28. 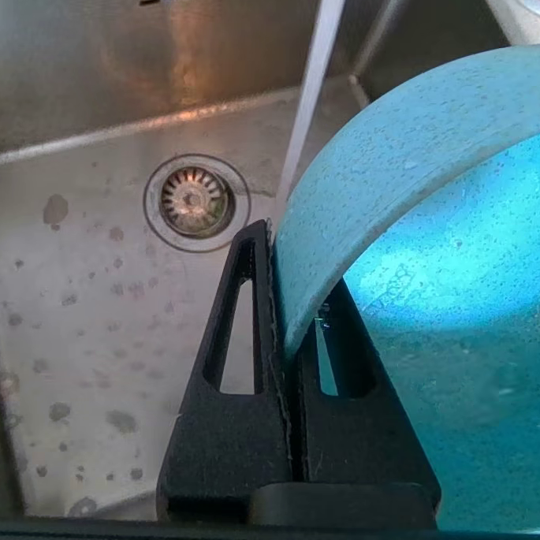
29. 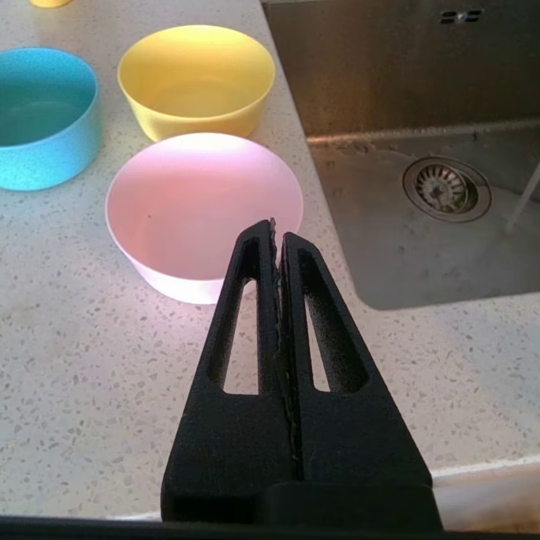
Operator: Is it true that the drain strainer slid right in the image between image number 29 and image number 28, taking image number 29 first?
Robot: no
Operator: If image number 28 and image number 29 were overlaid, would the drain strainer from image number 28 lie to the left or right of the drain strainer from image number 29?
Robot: left
